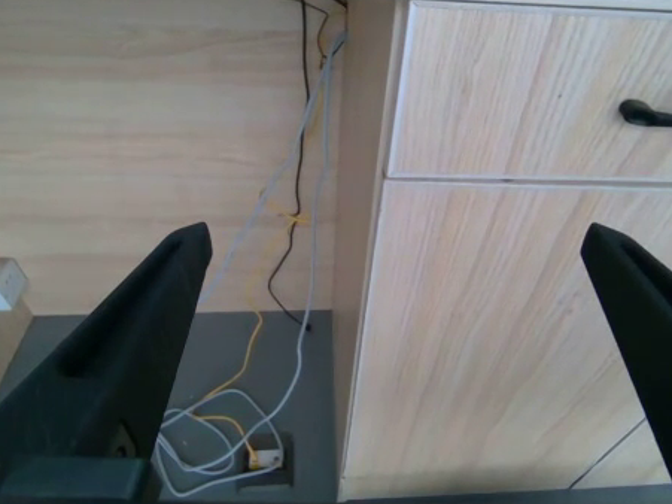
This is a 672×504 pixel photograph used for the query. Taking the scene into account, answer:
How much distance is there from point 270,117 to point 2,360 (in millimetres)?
817

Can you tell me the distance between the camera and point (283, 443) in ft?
3.500

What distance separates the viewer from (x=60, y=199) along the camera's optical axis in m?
1.024

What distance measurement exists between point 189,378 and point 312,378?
276 mm

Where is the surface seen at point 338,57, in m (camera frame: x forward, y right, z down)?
(0.768, 0.005, -0.292)

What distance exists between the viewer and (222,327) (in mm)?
1240

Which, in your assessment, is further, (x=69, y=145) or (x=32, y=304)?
(x=32, y=304)

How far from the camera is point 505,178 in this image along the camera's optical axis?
1.219ft

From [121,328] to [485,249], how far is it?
0.368 metres

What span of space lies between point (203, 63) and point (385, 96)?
58.2cm

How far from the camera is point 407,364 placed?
55.8 centimetres

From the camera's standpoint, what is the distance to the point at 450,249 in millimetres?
424

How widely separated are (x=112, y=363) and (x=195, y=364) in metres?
1.155

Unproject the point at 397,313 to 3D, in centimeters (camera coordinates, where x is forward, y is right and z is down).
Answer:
(49.0, 6.0, 6.2)

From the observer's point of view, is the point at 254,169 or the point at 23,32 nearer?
the point at 23,32

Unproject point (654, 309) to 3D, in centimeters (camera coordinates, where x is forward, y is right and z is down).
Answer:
(9.7, 6.3, 1.1)

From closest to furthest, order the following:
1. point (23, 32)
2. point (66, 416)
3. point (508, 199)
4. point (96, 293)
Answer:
1. point (66, 416)
2. point (508, 199)
3. point (23, 32)
4. point (96, 293)

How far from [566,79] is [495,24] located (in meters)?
0.064

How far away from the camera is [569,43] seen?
30.4 centimetres

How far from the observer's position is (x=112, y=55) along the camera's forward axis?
0.816 meters

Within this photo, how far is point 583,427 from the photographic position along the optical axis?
2.257 ft

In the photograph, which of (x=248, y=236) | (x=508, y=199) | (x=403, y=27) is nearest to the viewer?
(x=403, y=27)

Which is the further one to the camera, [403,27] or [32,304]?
[32,304]
